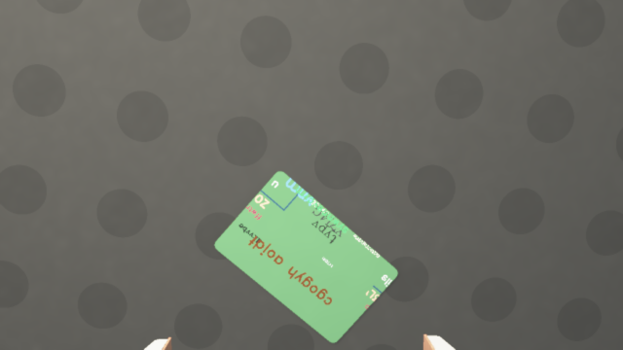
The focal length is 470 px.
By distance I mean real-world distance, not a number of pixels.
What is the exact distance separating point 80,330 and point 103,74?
5.32 inches

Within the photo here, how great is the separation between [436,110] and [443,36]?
0.037 m

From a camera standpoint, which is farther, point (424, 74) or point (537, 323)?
point (537, 323)

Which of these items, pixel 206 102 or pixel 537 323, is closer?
pixel 206 102

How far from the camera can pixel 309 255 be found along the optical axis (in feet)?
0.815

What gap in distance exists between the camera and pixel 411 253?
252mm

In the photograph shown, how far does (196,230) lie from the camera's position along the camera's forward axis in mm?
245

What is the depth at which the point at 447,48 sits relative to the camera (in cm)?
23.9

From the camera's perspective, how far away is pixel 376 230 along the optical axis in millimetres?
250

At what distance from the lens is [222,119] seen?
0.238m

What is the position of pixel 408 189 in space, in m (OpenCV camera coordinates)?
(0.051, 0.007, 0.248)

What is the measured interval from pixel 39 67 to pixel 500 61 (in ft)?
0.762

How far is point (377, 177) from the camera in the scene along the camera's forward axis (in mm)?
246

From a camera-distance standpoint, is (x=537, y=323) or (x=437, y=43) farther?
(x=537, y=323)

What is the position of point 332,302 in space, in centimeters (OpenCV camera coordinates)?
(1.1, 6.9, 25.3)

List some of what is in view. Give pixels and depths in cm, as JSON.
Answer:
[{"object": "card", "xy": [306, 257], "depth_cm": 24.9}]

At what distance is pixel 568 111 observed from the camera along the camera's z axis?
0.247 meters

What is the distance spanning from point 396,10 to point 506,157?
0.317 feet
